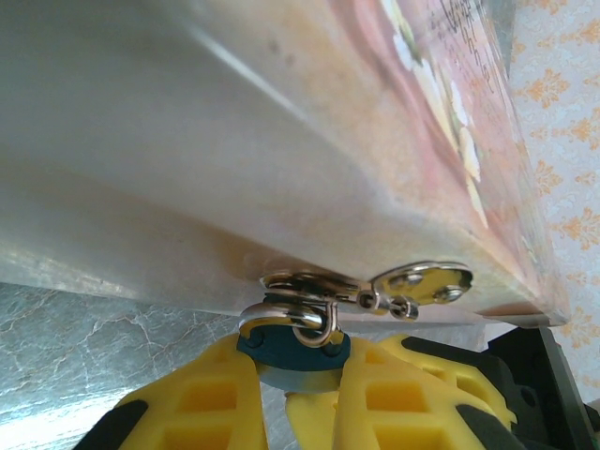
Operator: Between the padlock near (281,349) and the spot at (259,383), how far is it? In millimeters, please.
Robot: 12
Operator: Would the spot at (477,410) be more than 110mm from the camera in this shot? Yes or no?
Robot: no
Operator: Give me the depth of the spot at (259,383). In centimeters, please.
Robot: 7.0
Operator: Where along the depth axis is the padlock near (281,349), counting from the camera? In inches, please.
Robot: 3.2
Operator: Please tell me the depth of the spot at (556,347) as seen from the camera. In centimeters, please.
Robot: 14.3
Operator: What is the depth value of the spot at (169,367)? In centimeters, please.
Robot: 16.7
